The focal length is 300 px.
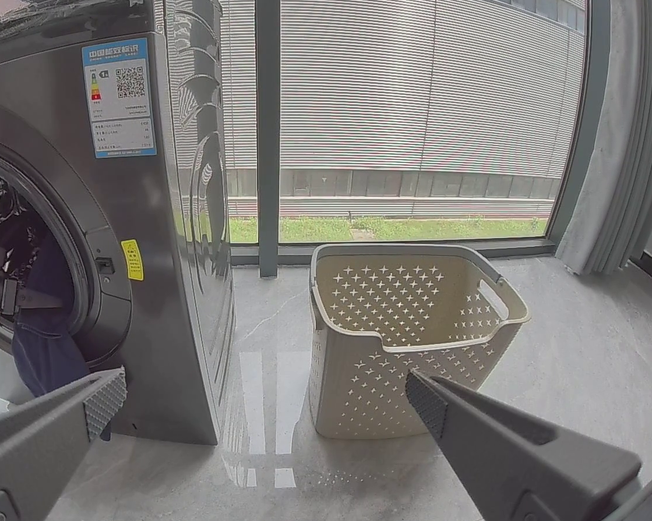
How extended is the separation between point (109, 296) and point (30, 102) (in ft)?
0.831

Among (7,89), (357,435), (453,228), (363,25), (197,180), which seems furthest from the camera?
(453,228)

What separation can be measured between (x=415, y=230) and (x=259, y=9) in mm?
1019

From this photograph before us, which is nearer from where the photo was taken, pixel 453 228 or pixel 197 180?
pixel 197 180

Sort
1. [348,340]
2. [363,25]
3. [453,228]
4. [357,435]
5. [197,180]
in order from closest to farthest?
[197,180], [348,340], [357,435], [363,25], [453,228]

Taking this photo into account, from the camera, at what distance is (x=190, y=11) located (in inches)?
10.08

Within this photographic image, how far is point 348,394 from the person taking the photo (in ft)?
1.737

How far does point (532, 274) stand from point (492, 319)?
92.2cm

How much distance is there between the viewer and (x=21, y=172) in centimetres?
22.2

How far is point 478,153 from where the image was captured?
1139 mm

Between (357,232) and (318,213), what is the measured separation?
0.633ft

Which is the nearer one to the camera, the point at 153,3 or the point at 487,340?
the point at 153,3

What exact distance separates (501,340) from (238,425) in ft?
1.813

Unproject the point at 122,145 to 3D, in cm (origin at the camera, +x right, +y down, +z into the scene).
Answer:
(-18.8, -10.7, 22.9)

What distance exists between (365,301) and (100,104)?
2.108ft

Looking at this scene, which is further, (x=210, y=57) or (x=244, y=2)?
(x=244, y=2)

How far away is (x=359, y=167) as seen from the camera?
1080mm

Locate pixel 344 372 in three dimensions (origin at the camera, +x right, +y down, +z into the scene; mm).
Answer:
(33, 181, 491)

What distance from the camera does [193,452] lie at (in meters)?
0.547

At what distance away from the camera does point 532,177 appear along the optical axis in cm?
126.5

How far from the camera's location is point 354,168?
3.528 feet

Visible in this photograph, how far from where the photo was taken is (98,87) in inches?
7.68

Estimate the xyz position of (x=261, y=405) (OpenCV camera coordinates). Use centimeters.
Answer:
(-13.8, 34.5, 67.8)
